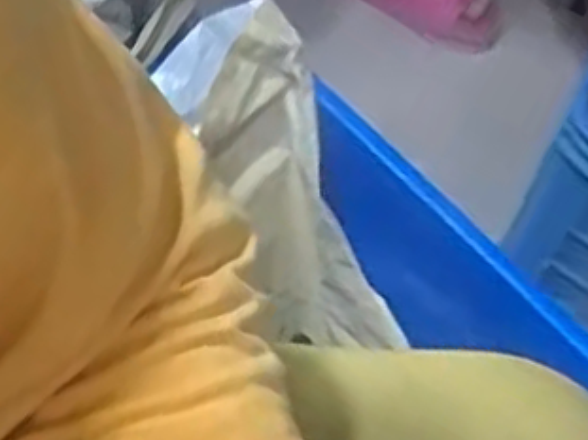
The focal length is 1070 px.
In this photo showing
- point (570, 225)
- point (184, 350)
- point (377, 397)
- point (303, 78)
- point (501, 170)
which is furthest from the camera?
point (501, 170)

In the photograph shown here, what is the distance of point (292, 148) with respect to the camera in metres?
0.90

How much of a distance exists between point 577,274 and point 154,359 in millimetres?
768

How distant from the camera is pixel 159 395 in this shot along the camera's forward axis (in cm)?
32.1

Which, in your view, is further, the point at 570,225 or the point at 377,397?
the point at 570,225

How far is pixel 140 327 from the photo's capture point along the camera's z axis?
329mm

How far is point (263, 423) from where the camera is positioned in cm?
32.8

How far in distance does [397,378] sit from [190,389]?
18.3cm

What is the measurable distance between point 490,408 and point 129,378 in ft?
0.71

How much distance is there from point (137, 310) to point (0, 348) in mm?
43

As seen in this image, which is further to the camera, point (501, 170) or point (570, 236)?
point (501, 170)

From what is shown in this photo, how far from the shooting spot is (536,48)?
4.345ft

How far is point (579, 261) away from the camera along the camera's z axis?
101.9 cm

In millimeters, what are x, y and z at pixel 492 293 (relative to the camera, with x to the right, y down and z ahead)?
(154, 57, 855)

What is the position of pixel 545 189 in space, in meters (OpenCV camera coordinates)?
(0.226, -0.028, 0.995)

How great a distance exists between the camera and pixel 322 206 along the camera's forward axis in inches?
35.67

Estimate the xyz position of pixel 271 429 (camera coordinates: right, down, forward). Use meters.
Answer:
(-0.007, 0.064, 0.329)

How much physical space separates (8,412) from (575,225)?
2.502 feet

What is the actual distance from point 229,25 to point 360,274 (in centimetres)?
23.6

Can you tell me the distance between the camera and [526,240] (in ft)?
3.45

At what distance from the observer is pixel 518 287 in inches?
32.34

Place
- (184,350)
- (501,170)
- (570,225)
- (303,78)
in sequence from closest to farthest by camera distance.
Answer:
(184,350) < (303,78) < (570,225) < (501,170)

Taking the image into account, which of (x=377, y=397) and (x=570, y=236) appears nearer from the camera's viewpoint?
(x=377, y=397)
